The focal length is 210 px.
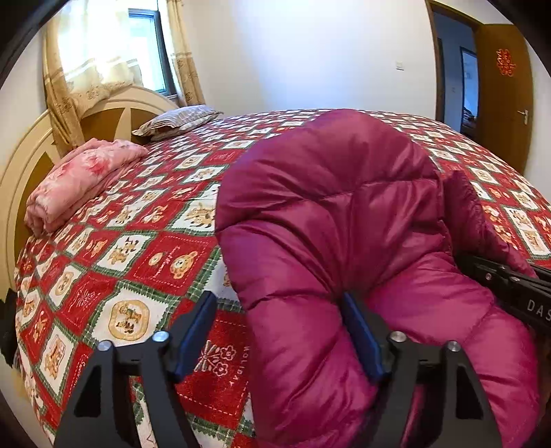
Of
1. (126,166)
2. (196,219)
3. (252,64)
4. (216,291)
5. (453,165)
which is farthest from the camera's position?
(252,64)

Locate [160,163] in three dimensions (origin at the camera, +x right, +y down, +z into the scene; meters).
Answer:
(-0.388, -0.245, 0.598)

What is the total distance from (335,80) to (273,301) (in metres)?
2.264

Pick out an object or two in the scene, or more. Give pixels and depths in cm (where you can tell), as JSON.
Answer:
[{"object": "curtained window", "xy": [114, 52]}, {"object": "magenta puffer jacket", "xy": [344, 221], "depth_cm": 11.5}, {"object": "grey pillow", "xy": [179, 121], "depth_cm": 104.4}, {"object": "folded pink blanket", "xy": [79, 183]}, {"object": "headboard", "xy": [28, 165]}, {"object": "open door", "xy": [503, 97]}]

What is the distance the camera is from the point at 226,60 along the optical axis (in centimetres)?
159.8

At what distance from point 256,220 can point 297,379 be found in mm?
87

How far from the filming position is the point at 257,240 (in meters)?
0.114

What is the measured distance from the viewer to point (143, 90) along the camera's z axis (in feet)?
3.281

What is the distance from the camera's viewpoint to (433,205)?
0.123 metres

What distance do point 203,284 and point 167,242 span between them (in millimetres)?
98

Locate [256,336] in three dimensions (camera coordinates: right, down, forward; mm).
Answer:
(-9, 41, 82)

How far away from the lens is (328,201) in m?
0.118

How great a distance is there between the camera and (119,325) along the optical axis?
0.150 metres

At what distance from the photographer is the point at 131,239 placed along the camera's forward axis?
10.40 inches

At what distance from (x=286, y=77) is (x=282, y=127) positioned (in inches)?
60.66

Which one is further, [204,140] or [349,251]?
[204,140]

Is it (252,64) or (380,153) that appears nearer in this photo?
(380,153)

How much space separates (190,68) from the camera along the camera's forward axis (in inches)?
51.29
